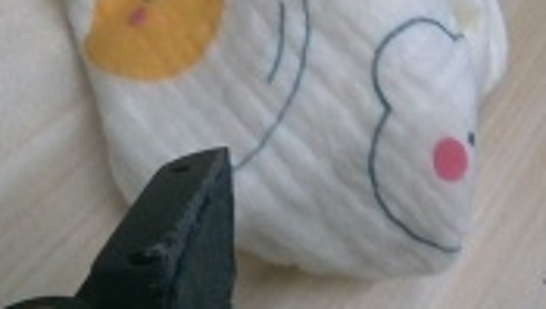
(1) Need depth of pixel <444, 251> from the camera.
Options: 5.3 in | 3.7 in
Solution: 5.3 in
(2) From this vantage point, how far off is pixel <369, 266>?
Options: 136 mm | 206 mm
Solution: 136 mm
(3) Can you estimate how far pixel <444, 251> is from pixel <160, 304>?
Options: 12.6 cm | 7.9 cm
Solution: 7.9 cm
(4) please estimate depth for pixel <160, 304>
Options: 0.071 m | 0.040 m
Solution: 0.071 m
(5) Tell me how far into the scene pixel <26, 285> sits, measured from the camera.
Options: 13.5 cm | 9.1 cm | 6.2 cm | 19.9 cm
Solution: 13.5 cm
